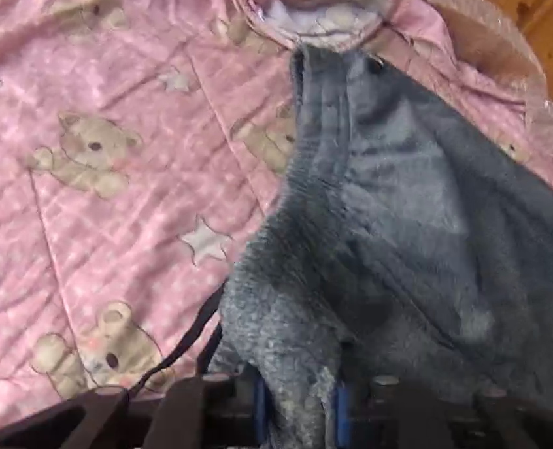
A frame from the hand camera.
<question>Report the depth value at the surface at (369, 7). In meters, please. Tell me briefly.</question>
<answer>Approximately 0.451 meters.</answer>
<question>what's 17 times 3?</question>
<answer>It's 51</answer>
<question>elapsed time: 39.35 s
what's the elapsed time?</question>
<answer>The elapsed time is 39.35 s.</answer>
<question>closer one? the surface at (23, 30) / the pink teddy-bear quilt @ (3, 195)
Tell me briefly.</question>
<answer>The pink teddy-bear quilt @ (3, 195) is the nearer one.</answer>
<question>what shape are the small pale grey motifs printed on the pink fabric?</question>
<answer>They are five-pointed stars.</answer>
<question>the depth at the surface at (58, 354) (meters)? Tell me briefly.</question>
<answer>Approximately 0.199 meters.</answer>
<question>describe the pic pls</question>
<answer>A gripper at the bottom edge is at a bunched grey-blue garment lying on a pink quilt printed with teddy bears and stars.</answer>
